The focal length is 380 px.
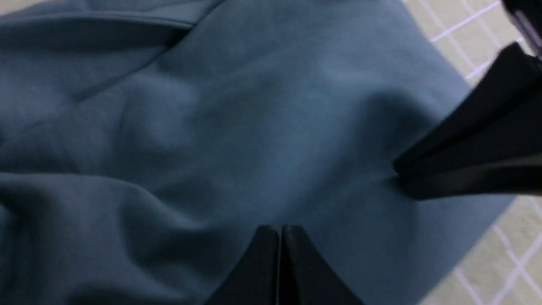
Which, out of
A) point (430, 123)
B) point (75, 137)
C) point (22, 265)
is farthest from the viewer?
point (430, 123)

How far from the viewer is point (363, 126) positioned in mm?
195

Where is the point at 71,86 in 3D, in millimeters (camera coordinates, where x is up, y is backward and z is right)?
(35, -190, -99)

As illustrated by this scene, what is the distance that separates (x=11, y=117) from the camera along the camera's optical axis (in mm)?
173

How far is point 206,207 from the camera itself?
166 millimetres

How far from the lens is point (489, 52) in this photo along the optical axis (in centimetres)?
33.5

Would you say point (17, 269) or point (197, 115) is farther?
point (197, 115)

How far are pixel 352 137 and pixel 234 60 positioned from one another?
0.076 meters

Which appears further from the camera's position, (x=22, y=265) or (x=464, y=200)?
(x=464, y=200)

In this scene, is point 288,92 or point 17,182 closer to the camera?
point 17,182

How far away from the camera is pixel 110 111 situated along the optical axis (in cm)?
18.6

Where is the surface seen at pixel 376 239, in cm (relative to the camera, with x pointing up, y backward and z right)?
(-3.7, -17.4, 4.7)

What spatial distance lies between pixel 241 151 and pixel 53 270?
8.9 cm

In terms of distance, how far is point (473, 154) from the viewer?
152 mm

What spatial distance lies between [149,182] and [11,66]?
0.086m

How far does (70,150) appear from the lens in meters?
0.174

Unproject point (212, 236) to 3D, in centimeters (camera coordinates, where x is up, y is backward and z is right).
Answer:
(-3.3, -16.1, -2.5)

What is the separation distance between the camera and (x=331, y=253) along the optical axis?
0.170 metres

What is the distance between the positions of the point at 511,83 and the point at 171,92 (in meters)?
0.150

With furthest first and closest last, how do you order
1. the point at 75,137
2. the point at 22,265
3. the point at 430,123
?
the point at 430,123 → the point at 75,137 → the point at 22,265

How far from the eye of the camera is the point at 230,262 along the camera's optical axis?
15.9 centimetres

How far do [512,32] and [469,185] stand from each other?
0.281 meters

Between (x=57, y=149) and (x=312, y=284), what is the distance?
0.468 ft
